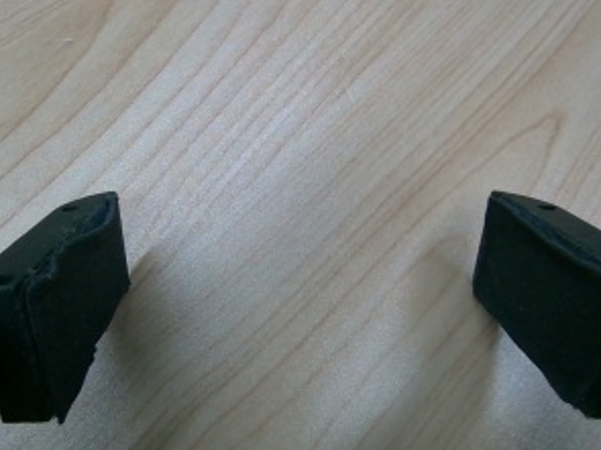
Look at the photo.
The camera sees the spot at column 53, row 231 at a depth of 6.4 cm.
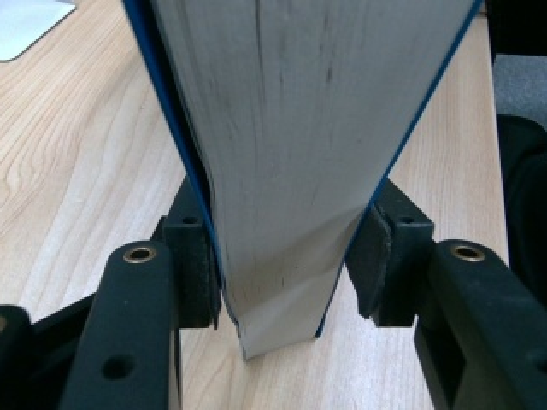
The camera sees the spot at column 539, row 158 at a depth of 31.7 cm.
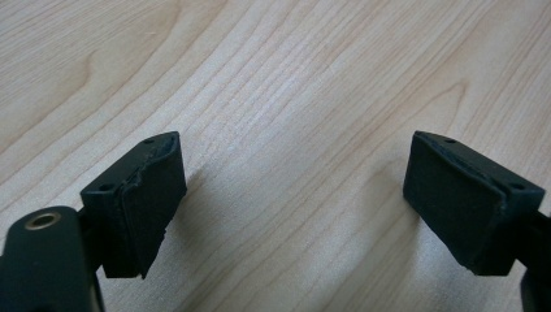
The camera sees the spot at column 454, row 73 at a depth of 12.3 cm.
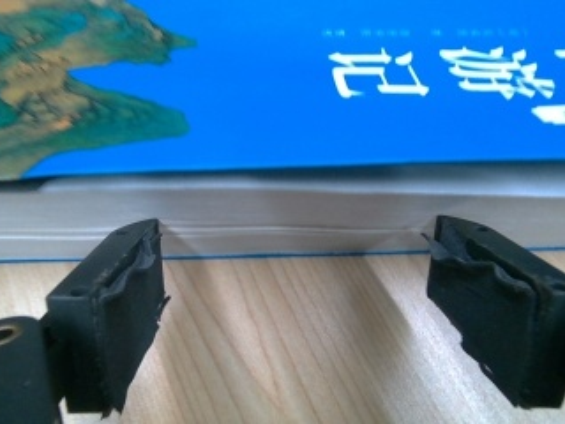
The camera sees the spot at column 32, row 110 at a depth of 9.2 cm.
